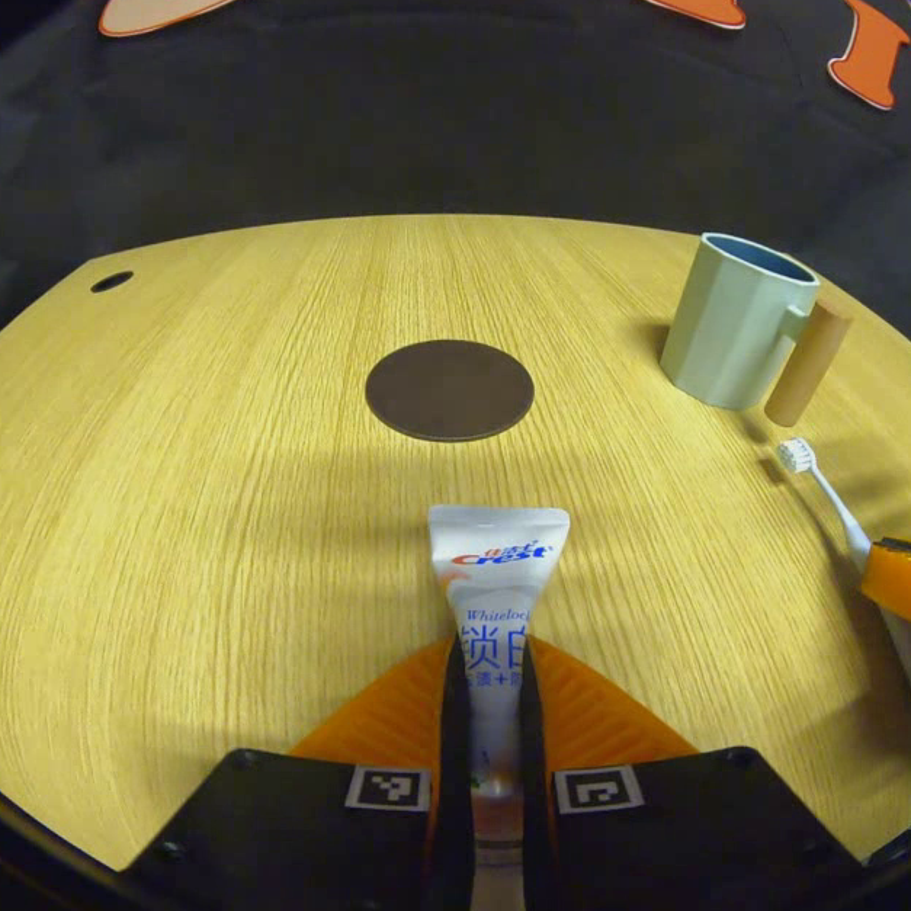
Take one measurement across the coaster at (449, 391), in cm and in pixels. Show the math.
Real size ≈ 9.0 cm
Opposite edges: (365, 391), (533, 391)
Apparent size = 533 − 365 = 168 px
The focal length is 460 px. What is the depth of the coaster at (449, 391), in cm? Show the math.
Distance = focal length × real size / apparent size = 460 × 9.0 / 168 = 24.6 cm
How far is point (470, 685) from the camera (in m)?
0.11
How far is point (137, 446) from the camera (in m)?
0.20
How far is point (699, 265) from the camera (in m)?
0.22
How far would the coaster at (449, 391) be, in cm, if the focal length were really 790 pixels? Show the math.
Distance = focal length × real size / apparent size = 790 × 9.0 / 168 = 42.3 cm
